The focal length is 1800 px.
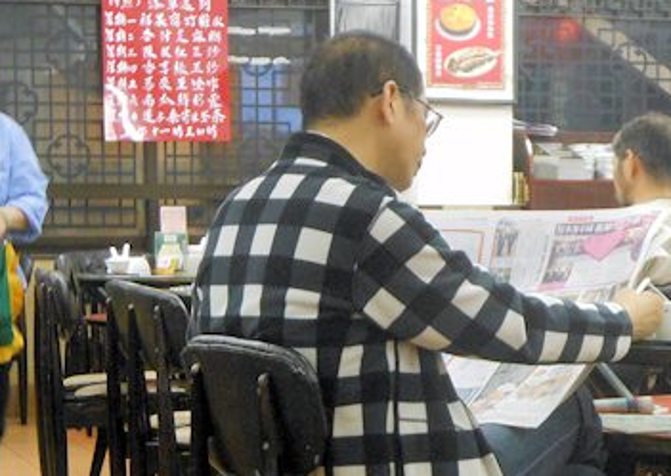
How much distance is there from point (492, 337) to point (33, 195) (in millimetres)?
3084

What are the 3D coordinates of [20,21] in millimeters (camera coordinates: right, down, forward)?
(-1491, -1021, 8618)

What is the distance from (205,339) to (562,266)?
1.82ft

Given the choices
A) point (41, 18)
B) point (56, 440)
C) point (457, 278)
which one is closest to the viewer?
point (457, 278)

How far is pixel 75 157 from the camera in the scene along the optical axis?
28.7 ft

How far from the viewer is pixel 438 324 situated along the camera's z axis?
239 cm

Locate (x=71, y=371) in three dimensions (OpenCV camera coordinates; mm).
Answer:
(-1107, 562, 7603)

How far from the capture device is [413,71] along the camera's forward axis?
266 cm

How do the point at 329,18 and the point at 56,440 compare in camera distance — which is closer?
the point at 56,440

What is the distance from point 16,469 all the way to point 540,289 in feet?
14.7

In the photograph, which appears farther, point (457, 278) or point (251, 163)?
point (251, 163)

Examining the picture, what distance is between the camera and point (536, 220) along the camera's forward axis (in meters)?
2.61

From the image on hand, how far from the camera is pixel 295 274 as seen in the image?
8.01 feet

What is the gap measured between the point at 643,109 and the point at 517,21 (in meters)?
0.96

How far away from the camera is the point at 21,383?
316 inches

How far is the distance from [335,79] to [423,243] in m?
0.35

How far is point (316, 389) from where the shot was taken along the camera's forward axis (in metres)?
2.32

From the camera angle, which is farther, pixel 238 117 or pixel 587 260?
pixel 238 117

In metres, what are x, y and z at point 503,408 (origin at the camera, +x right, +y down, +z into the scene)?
(0.25, 0.25, 2.65)

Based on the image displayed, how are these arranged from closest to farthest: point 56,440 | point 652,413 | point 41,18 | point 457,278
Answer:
point 457,278, point 652,413, point 56,440, point 41,18

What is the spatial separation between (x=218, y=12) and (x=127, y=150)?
2.64 feet

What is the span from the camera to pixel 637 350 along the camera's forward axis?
8.99ft

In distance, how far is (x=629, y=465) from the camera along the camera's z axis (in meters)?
2.92
